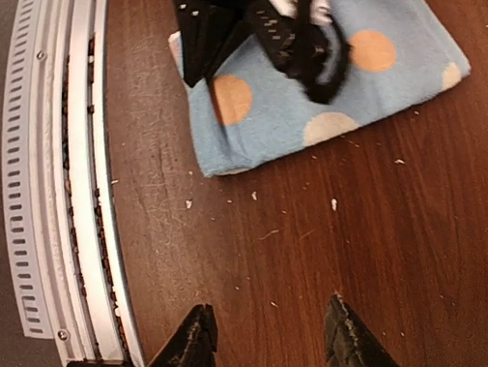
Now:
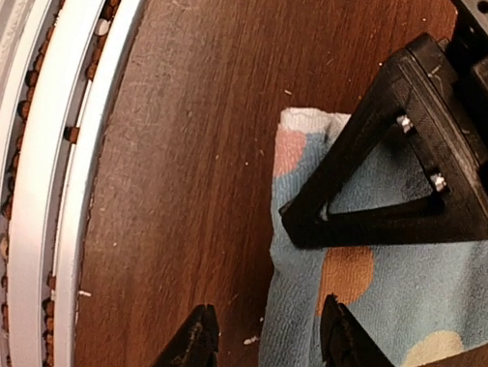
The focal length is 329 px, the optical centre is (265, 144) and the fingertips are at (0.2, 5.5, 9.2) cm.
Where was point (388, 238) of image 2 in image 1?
[225, 52]
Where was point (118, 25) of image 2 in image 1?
[97, 55]
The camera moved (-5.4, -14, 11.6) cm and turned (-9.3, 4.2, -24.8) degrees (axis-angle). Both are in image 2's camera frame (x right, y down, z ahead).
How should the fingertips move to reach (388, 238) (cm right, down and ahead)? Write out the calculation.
Same point in image 1: (225, 52)
Lens distortion: large, but it has little effect on this depth
Corrected for the turn = (225, 52) rotated by (9.3, -4.2, 24.8) degrees = (255, -23)
Shift in y = -23 - 238 = -261 px
Pixels from centre = -23 - 144 = -167 px
Depth = (focal length * move down - pixels from centre * move ahead) / shift = (329 * (-14) - (-167) * 11.6) / (-261) = (-4606 - (-1937.2)) / (-261) = -2668.8 / (-261) = 10.2 cm
Right of the camera ≈ 4.1 cm
Down from the camera ≈ 3.2 cm
From the fingertips = (right, down, depth) - fingertips = (4.1, 3.2, 10.2) - (0.2, 5.5, 9.2) = (3.9, -2.3, 1.0) cm
Between the fingers? no
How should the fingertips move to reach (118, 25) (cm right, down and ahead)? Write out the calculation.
Same point in image 1: (97, 55)
Lens distortion: too large to triangulate
Estimated depth ≈ 13.4 cm
Right of the camera ≈ -6.8 cm
Down from the camera ≈ -5.4 cm
From the fingertips = (right, down, depth) - fingertips = (-6.8, -5.4, 13.4) - (0.2, 5.5, 9.2) = (-7.0, -10.9, 4.2) cm
Between the fingers? no
